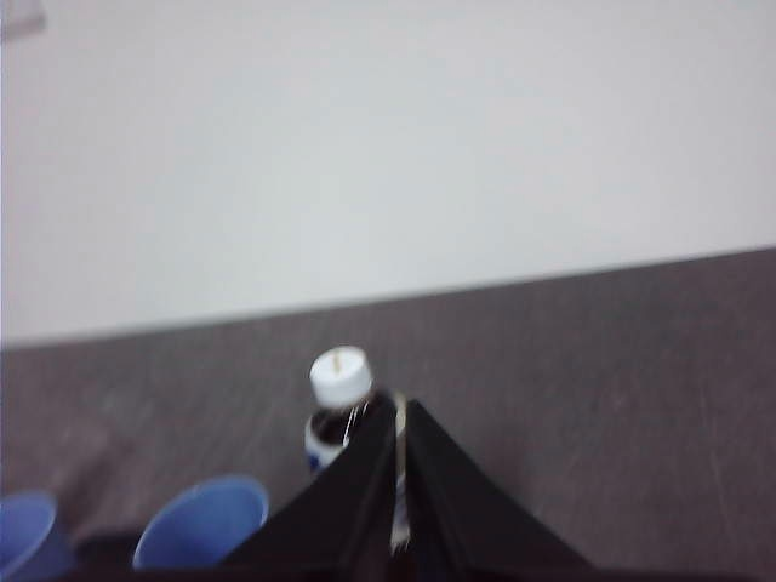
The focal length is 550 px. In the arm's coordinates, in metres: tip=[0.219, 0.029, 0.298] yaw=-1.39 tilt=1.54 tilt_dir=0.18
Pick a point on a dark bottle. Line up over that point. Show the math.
Dark bottle: pixel (336, 406)
Spot straight below the gripper: below the picture
Gap right in the picture ~ -0.051 m
Gap up in the picture ~ 0.129 m
Picture right, in the arm's axes = (cos(yaw), sin(yaw)) = (cos(-1.39), sin(-1.39)) = (0.180, -0.984)
Picture up, in the arm's axes = (-sin(yaw), cos(yaw)) = (0.984, 0.180)
Move = gap right * picture right + gap up * picture up = -0.051 * (0.180, -0.984) + 0.129 * (0.984, 0.180) = (0.118, 0.073) m
Target = tip + move = (0.219, 0.029) + (0.118, 0.073) = (0.337, 0.102) m
Length of the move = sqrt(0.118**2 + 0.073**2) = 0.139 m
Lined up to begin with (within 0.02 m)? 0.139 >= 0.02, so no
